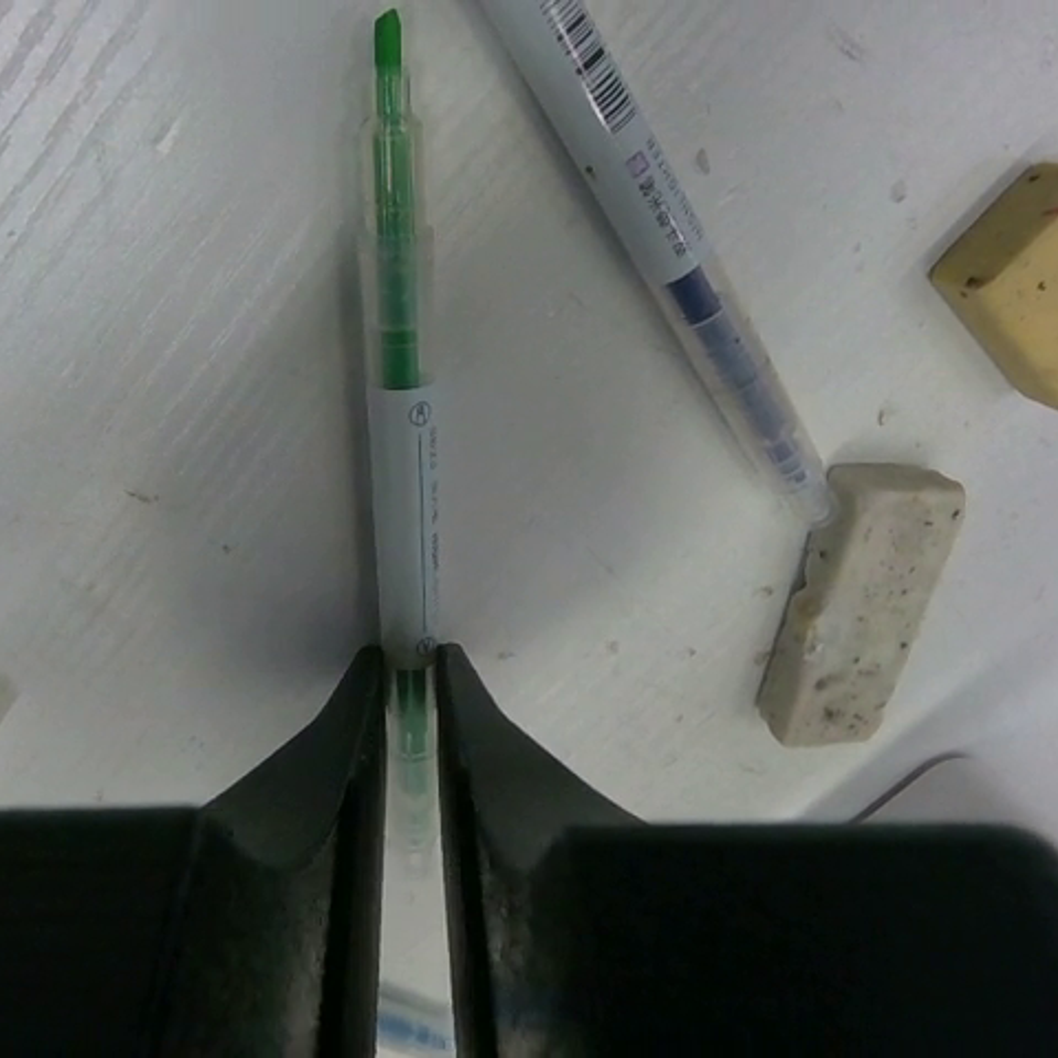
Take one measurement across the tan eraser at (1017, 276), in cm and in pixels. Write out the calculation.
Real size ≈ 3.3 cm
Edges: (1017, 177), (1017, 389)
Size in pixels = 389 - 177 = 212 px
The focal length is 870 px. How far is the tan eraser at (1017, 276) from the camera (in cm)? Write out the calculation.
Distance from the camera = focal length × real size / size in pixels = 870 × 3.3 / 212 = 13.5 cm
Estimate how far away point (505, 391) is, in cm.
13.0
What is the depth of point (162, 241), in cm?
11.2
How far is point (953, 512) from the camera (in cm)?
14.2
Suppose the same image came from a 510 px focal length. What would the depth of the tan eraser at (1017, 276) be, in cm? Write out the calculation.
Distance from the camera = focal length × real size / size in pixels = 510 × 3.3 / 212 = 7.9 cm
